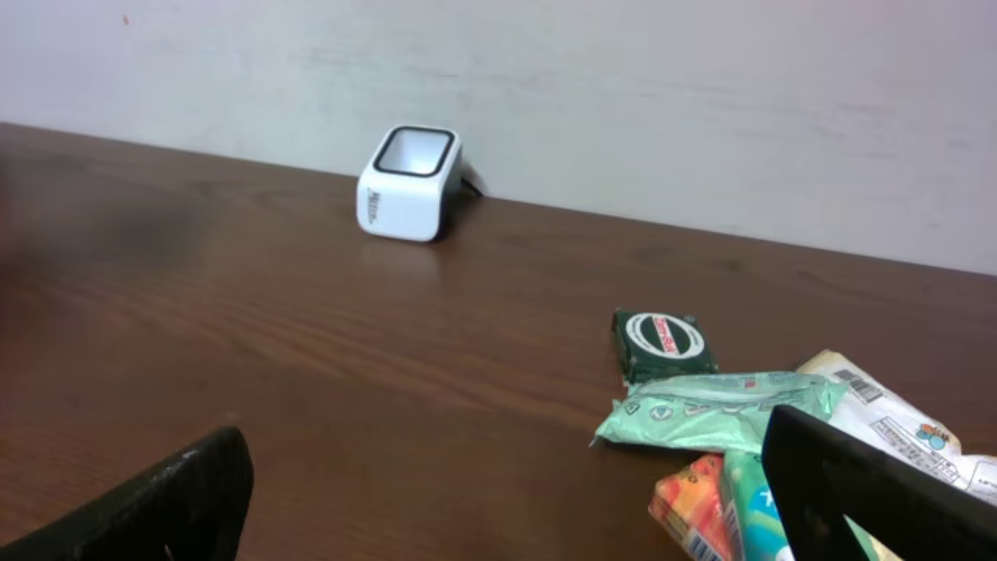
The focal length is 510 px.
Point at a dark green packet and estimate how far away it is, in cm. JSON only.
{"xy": [662, 351], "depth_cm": 35.1}
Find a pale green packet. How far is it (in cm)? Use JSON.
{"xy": [697, 412], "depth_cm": 27.6}
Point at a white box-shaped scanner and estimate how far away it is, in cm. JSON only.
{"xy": [410, 178], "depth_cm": 49.4}
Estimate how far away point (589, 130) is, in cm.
56.1
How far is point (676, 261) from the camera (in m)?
0.52
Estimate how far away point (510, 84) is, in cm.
55.9
